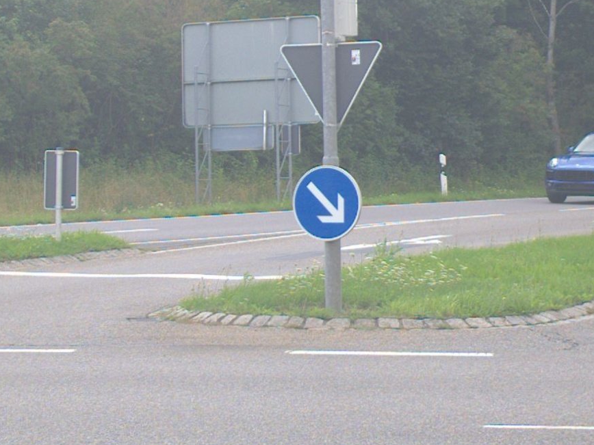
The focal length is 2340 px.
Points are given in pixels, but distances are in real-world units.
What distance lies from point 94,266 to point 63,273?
133 centimetres

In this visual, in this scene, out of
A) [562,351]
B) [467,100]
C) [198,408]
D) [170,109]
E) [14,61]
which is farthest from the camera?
[467,100]

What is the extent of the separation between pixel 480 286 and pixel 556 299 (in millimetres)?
1550

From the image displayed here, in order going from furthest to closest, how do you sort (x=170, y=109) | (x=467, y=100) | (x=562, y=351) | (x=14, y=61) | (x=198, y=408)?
(x=467, y=100) → (x=170, y=109) → (x=14, y=61) → (x=562, y=351) → (x=198, y=408)

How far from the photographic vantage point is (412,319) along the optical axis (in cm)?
1857

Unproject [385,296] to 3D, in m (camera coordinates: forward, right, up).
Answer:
(19.35, 0.73, -0.61)

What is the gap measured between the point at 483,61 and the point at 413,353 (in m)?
46.7

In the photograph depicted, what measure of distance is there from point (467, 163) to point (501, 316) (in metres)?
33.7

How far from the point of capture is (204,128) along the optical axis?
55298mm

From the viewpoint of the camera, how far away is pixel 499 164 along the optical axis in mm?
62262

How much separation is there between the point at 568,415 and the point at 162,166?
39592mm

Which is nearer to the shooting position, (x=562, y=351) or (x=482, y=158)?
(x=562, y=351)

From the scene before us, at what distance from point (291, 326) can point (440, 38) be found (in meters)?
43.8

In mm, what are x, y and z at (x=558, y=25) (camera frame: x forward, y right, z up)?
(73795, 8241, 6164)

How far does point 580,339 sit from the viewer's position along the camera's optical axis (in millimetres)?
17476

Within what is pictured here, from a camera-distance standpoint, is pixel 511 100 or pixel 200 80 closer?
pixel 200 80

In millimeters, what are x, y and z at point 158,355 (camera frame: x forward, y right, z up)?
(16330, -965, -915)

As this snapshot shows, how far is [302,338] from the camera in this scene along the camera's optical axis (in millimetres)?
17523

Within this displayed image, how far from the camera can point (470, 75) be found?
62.3m

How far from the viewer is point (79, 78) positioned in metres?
48.8

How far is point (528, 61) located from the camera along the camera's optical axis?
2611 inches

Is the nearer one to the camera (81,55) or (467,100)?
(81,55)

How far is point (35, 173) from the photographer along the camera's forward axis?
47869 millimetres
